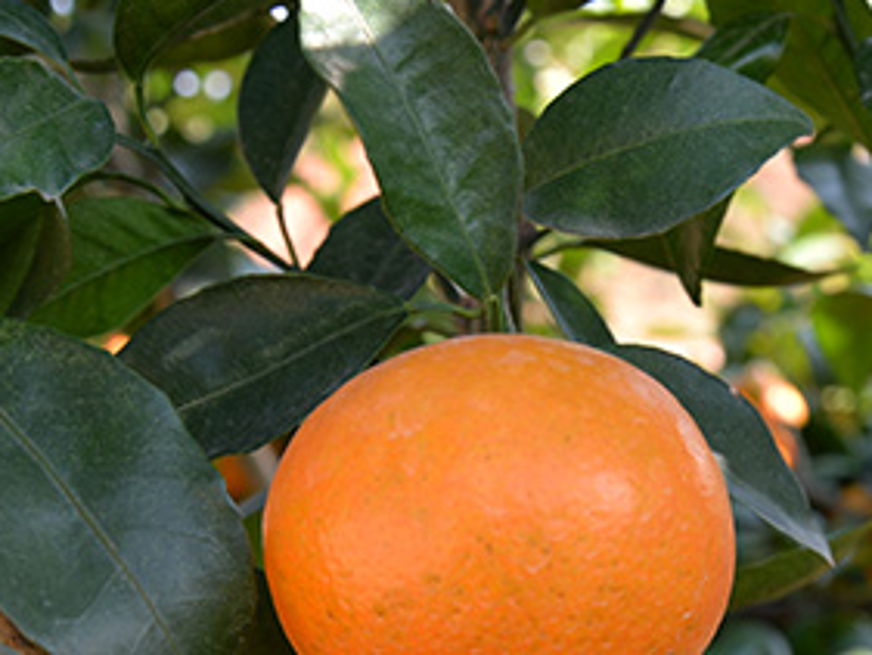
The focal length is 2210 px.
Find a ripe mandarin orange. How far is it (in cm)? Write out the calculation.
Location: (501, 541)
Edge pixels: (265, 541), (730, 541)
Span in the image = 730 − 265 = 465 px
Physical span ≈ 6.7 cm
Distance = focal length × physical span ÷ span in the image = 2210 × 6.7 ÷ 465 = 31.8 cm
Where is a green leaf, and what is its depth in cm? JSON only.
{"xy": [76, 507], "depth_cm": 30.9}
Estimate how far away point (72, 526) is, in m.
0.308
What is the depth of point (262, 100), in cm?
41.5
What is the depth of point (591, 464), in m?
0.315
